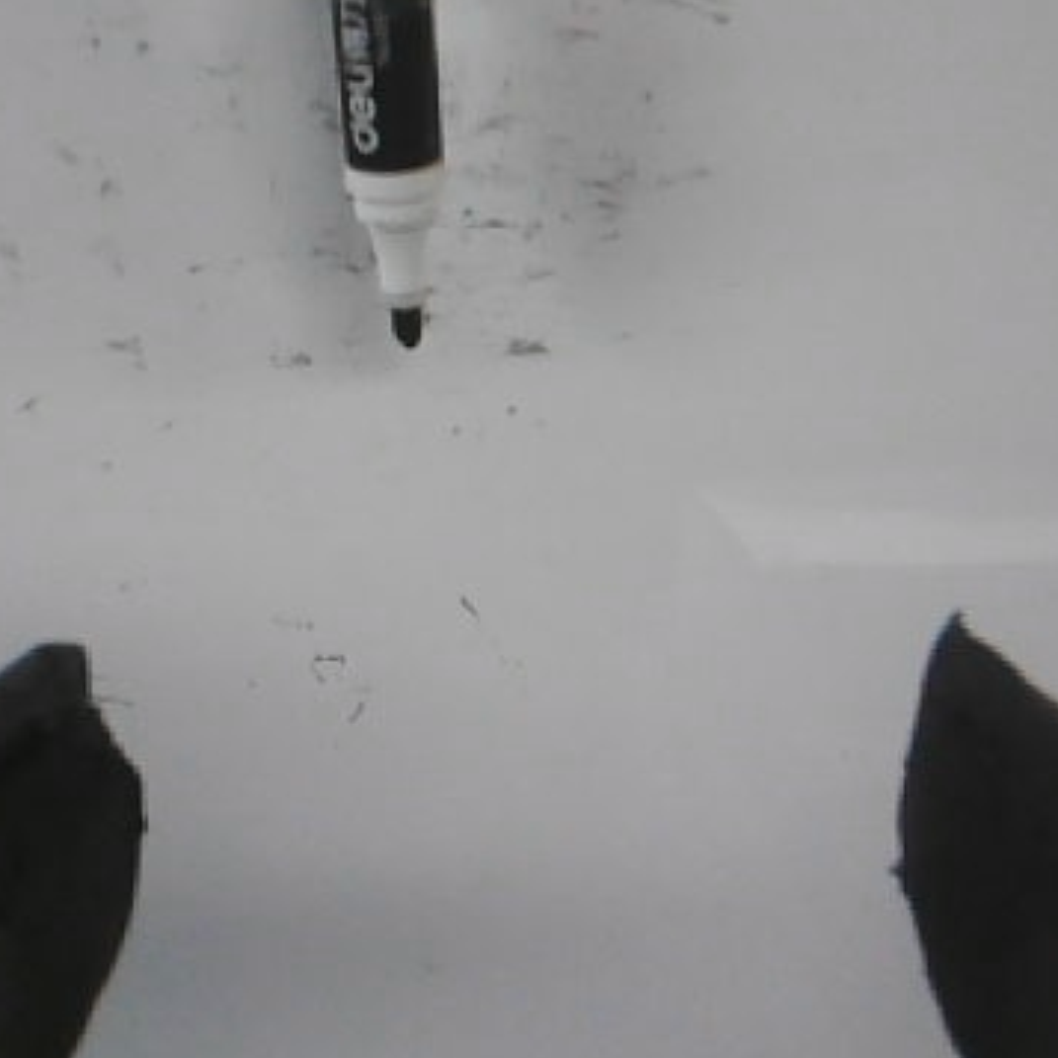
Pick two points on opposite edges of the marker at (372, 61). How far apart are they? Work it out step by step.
Real size ≈ 1.4 cm
Edges: (337, 63), (437, 59)
Apparent size = √((437 − 337)² + (63 − 59)²) = 100 px
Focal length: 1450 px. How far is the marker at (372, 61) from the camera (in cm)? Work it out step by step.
Distance from the camera = focal length × real size / apparent size = 1450 × 1.4 / 100 = 20.3 cm
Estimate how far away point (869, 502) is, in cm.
26.9
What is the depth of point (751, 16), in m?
0.22
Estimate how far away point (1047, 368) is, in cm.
25.5
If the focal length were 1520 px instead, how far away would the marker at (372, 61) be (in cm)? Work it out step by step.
Distance from the camera = focal length × real size / apparent size = 1520 × 1.4 / 100 = 21.3 cm
